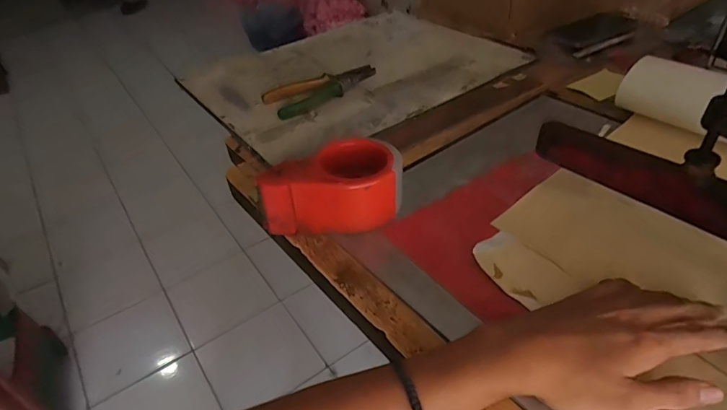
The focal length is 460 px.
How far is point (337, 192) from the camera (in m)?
0.44
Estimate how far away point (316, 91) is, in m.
0.67
